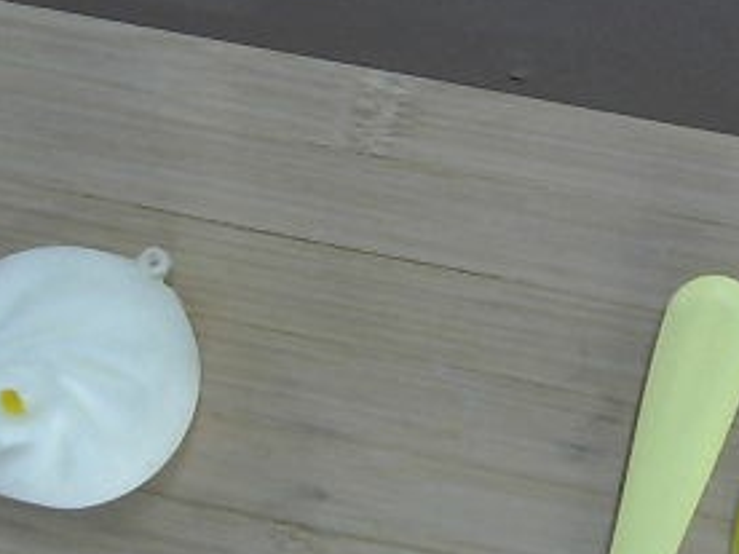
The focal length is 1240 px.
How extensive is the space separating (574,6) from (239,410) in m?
0.12

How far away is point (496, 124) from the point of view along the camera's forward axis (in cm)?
28.2

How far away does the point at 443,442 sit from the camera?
293mm

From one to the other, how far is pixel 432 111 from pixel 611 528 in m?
0.11

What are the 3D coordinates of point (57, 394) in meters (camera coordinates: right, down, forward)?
(-0.065, 0.024, 0.274)

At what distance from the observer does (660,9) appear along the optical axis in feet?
0.94

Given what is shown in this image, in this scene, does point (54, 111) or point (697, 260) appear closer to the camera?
point (697, 260)

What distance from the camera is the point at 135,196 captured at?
0.995ft

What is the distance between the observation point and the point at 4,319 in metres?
0.28

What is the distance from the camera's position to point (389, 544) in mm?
299

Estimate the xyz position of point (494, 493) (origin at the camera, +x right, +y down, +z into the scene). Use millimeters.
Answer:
(29, 51, 292)

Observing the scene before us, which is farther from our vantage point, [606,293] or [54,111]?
[54,111]

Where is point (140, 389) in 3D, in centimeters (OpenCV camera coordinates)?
(-4.9, 2.4, 28.0)

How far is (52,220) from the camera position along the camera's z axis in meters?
0.31

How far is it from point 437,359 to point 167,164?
0.08m

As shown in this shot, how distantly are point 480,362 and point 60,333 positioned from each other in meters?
0.09

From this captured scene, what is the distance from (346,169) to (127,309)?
5.7 centimetres

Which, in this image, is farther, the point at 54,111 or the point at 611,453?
the point at 54,111

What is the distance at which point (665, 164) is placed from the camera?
27.4 centimetres

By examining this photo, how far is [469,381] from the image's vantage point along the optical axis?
0.951ft

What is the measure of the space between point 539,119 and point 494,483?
0.09m
